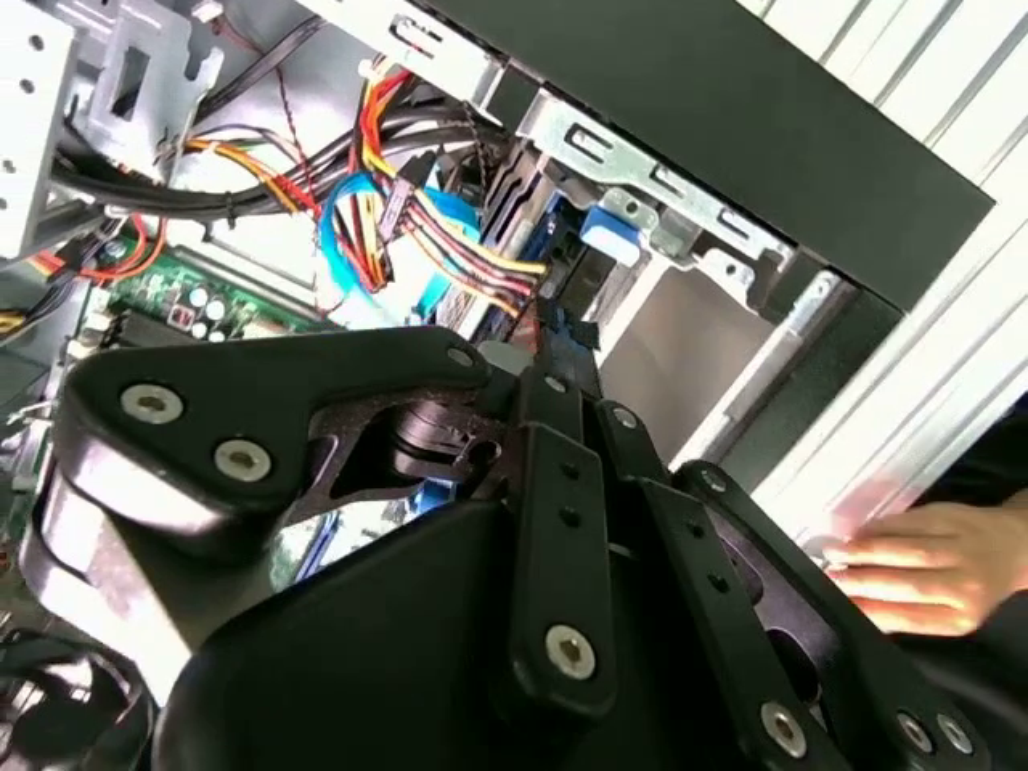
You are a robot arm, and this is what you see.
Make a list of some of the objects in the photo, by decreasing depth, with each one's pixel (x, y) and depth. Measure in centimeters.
green circuit board: [174, 293]; 32.0 cm
black cable: [293, 40]; 27.5 cm
metal bracket: [145, 98]; 24.2 cm
black cable: [156, 201]; 24.0 cm
black cable: [114, 187]; 22.3 cm
metal bracket: [733, 275]; 18.8 cm
black connector: [413, 175]; 16.9 cm
metal bracket: [574, 138]; 15.8 cm
metal bracket: [426, 47]; 14.5 cm

